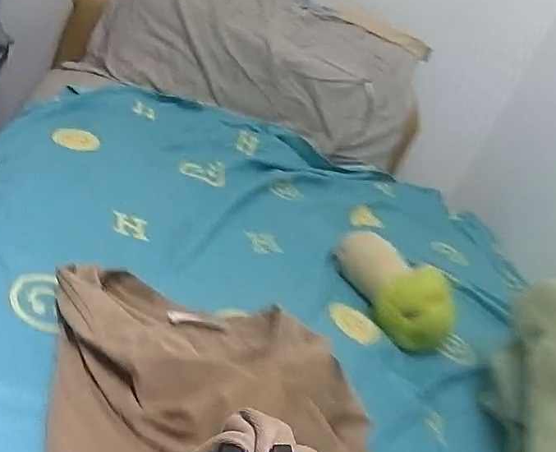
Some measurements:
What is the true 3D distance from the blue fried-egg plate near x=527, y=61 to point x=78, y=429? not in view
Where in the image do you see a tan T-shirt, and how far from the camera (in cm)? x=170, y=381, 43.8 centimeters
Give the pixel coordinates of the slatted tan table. not visible
How far back from the lens is the teal bed sheet near x=170, y=200? around 80.7 centimeters
